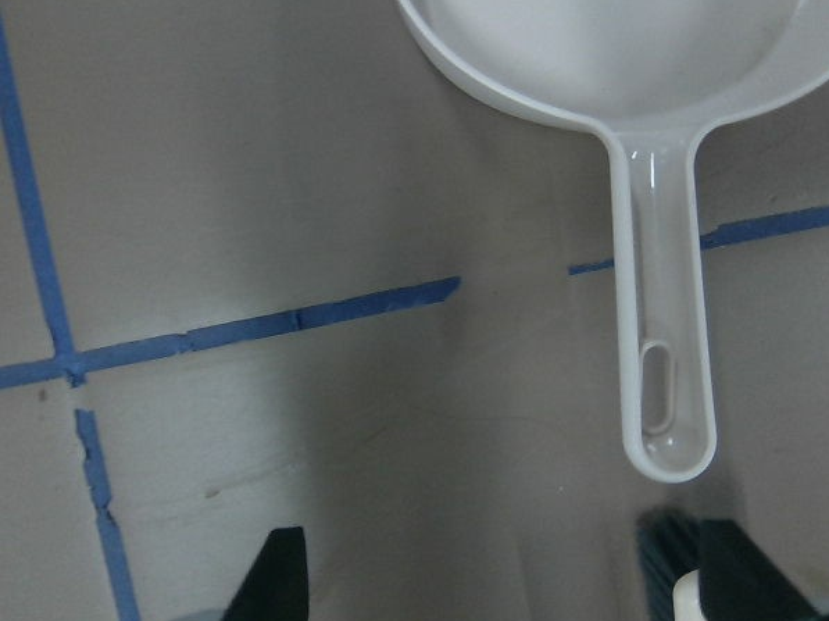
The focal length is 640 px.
Prompt: How far to the left or right of where the gripper is pointing is the white dustpan seen at (667, 434)? No need to be exact.
Response: 65 mm to the right.

Prompt: For alignment with the white dustpan seen at (667, 434), how much vertical motion in the tool frame does the gripper need? No need to be exact.
Response: 5 mm up.

Prompt: how much further does the gripper need to advance to be level with the white dustpan seen at (667, 434)
No need to be exact.
Response: Roughly 71 mm.

